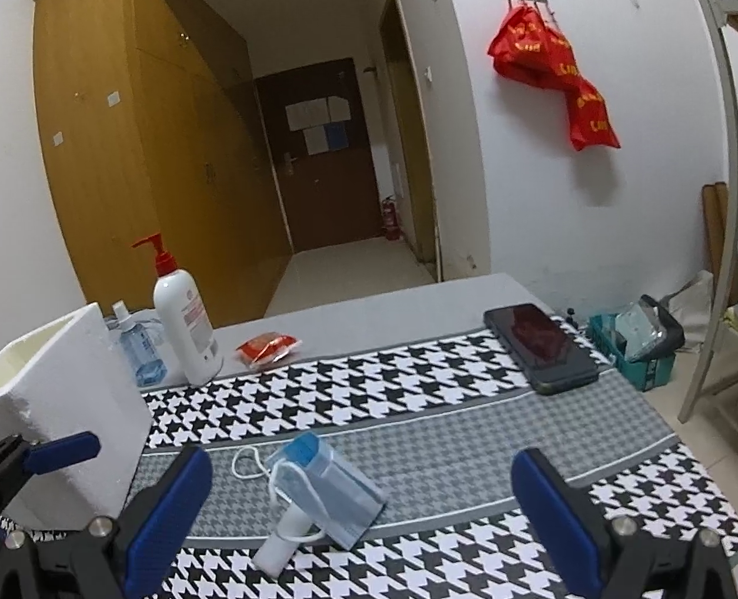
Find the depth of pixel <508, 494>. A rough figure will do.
About 22cm.
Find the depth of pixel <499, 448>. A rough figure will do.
About 26cm.
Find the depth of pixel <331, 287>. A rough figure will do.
About 283cm.
